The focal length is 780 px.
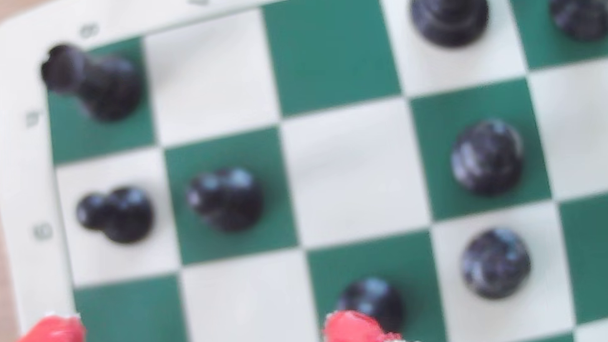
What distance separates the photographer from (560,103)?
8.50 inches

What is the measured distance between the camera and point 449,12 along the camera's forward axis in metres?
0.207

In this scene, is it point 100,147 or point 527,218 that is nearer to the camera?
point 527,218

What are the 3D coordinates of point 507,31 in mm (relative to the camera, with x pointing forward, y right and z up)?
(221, 61, 42)

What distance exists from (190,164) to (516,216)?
0.322 feet

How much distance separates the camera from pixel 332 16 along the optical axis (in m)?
0.230

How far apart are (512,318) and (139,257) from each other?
113 mm

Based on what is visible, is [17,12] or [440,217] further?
[17,12]

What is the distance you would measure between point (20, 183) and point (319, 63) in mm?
105

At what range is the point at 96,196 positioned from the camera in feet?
0.676

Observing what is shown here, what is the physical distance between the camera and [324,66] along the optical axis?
22.8 centimetres

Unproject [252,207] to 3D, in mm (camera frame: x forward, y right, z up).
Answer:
(219, -15, -10)

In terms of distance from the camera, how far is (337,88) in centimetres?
22.7

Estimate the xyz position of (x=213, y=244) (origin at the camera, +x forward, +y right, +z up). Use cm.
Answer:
(22.8, -2.7, -2.2)

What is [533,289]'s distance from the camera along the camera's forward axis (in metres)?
0.211

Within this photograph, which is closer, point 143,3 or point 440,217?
point 440,217

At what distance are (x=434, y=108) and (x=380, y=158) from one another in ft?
0.072

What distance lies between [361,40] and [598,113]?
0.075 meters

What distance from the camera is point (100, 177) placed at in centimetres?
23.6

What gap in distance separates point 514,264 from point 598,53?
8.1cm

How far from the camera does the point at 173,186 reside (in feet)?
0.761
